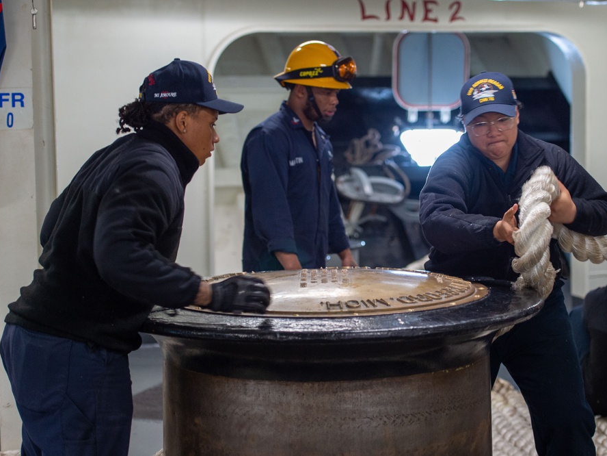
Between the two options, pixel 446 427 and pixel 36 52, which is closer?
pixel 446 427

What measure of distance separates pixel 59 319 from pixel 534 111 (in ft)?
23.5

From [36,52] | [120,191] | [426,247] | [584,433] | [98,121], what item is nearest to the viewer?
[120,191]

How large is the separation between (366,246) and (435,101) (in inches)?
65.9

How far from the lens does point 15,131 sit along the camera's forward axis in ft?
9.12

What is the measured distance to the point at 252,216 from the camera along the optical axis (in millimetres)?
3203

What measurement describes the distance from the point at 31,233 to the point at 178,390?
130 cm

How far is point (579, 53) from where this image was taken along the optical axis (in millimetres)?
5275

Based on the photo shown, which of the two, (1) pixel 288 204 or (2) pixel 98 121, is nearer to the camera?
(1) pixel 288 204

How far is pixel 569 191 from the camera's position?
2249 millimetres

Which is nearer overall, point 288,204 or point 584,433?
point 584,433

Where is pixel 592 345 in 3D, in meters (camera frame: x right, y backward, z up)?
(1.32, -3.27, -0.53)

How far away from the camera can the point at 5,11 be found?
276 cm

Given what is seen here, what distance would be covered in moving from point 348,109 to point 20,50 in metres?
5.33

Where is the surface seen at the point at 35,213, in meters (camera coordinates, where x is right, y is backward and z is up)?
(-1.05, -2.80, 0.06)

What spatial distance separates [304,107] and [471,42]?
5.53 meters

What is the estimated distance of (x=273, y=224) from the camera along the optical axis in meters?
3.08

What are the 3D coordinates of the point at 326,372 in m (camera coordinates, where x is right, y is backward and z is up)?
(0.05, -1.61, -0.32)

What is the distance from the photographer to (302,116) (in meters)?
3.33

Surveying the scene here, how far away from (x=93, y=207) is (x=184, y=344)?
39 cm

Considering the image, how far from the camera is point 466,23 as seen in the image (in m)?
5.14

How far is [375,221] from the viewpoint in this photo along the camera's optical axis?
724 centimetres

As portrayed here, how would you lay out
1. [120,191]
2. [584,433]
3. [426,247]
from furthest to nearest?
[426,247]
[584,433]
[120,191]
